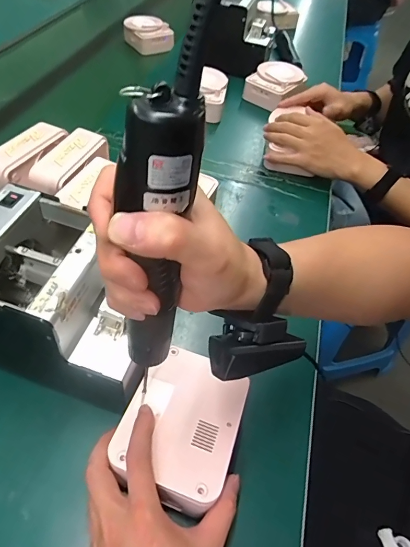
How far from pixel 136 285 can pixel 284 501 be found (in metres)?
0.291

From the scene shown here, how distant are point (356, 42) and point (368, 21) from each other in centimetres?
11.1

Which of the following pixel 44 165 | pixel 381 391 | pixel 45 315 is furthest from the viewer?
pixel 381 391

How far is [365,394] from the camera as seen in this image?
126.3 cm

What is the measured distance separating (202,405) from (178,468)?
0.059m

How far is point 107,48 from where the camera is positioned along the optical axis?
98.8cm

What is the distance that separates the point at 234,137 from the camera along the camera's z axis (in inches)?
29.13

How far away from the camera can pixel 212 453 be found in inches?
12.58

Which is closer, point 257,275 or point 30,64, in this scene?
point 257,275

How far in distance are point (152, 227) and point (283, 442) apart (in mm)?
311

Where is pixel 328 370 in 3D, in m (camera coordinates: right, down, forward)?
(0.358, 0.281, 1.109)

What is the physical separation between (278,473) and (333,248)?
232 mm

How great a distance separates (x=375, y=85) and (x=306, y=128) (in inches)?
90.64

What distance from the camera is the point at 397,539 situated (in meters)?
0.388

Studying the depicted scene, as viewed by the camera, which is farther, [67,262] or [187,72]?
[67,262]

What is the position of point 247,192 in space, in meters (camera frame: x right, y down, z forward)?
(0.072, -0.137, 0.637)

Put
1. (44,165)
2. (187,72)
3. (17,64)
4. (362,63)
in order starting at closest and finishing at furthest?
(187,72) < (44,165) < (17,64) < (362,63)

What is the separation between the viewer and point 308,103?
705 mm

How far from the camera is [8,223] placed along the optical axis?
336 mm

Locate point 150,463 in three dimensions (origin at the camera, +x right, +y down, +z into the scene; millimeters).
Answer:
(-44, 152, 304)

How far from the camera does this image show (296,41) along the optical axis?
7.572ft

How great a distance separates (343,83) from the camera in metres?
2.386
